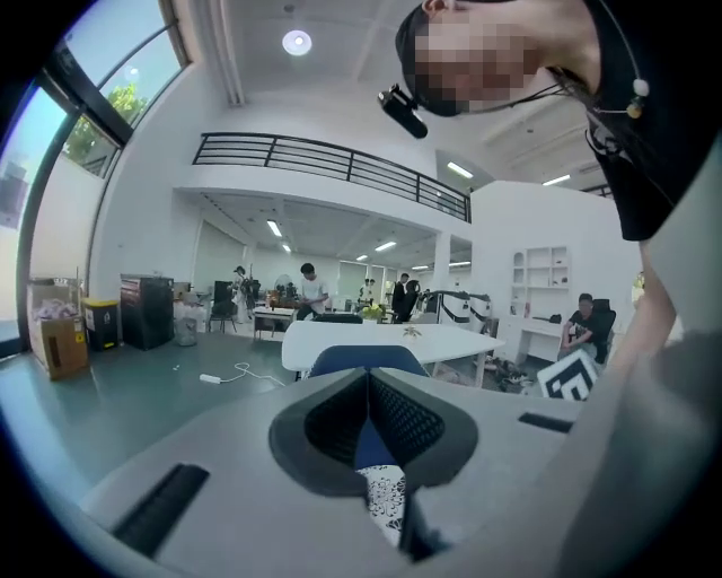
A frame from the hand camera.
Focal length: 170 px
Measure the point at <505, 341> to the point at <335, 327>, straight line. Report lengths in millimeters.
2609 mm

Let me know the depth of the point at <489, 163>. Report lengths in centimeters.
391.4 cm

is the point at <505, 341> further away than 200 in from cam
no

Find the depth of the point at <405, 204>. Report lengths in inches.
117.3 in

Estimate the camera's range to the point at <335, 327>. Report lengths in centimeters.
92.9 cm

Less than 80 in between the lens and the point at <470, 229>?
no

